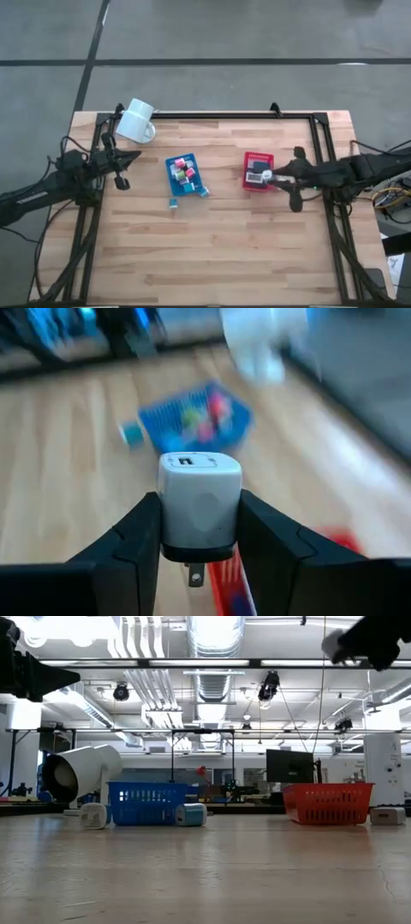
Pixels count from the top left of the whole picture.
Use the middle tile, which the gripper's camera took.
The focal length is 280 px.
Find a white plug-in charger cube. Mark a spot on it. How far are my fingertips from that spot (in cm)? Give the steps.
Where the fingertips would meet: pixel (203, 507), depth ≈ 10.9 cm
White plug-in charger cube: pixel (198, 507), depth ≈ 9.4 cm
Ahead = object depth − fingertip depth = 9.4 − 10.9 = -1.5 cm
Right of the fingertips ≈ -0.3 cm
Down from the fingertips ≈ -0.3 cm
Distance = √(ahead² + right² + down²) = √((-1.5)² + (-0.3)² + (-0.3)²) = 1.6 cm
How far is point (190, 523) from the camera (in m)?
0.094
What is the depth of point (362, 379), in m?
2.011
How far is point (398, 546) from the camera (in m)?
0.334
